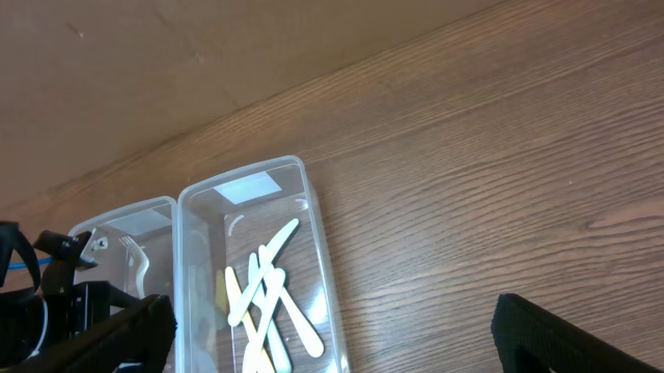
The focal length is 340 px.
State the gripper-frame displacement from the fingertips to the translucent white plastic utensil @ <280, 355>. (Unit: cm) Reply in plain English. I can touch the translucent white plastic utensil @ <280, 355> with my fingertips by moving 6.5 centimetres to the left, 31.5 centimetres down and 23.4 centimetres forward.
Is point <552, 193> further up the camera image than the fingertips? Yes.
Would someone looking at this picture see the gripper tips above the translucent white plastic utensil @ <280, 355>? Yes.
